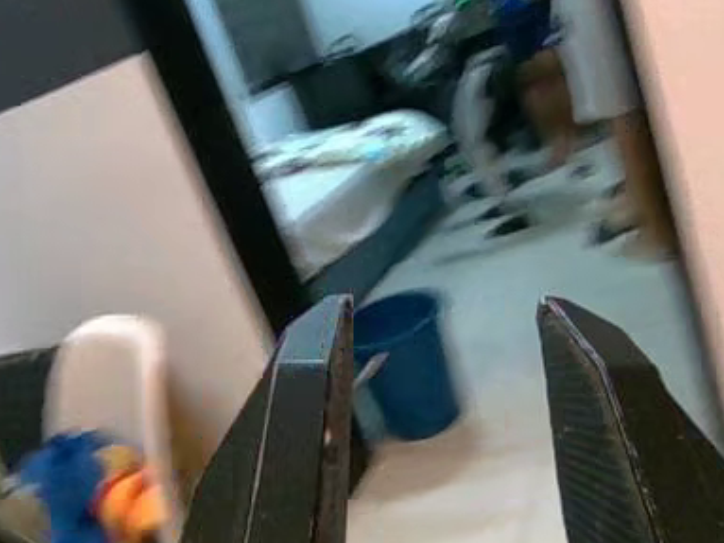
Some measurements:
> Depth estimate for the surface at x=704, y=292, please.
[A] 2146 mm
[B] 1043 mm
[B] 1043 mm
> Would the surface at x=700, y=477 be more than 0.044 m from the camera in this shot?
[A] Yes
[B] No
[A] Yes
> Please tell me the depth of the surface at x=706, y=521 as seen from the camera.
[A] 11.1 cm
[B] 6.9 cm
[B] 6.9 cm
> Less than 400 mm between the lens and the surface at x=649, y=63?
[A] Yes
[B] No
[B] No
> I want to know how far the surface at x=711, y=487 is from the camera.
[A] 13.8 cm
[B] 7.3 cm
[B] 7.3 cm
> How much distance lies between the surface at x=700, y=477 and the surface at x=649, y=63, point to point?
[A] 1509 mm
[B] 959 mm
[B] 959 mm
